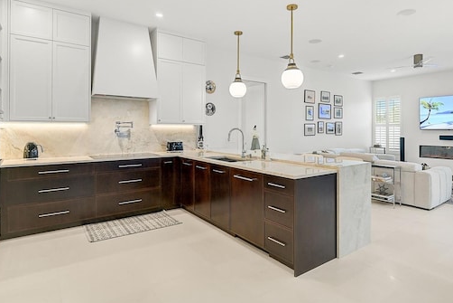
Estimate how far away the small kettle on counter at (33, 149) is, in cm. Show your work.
Endpoints: (23, 150), (43, 150)
Real size ≈ 26.4 cm
Size in the image = 43 - 23 = 20 px
Focal length ≈ 290 px
Distance from the camera = focal length * real size / size in the image = 290 * 26.4 / 20 = 382.8 cm
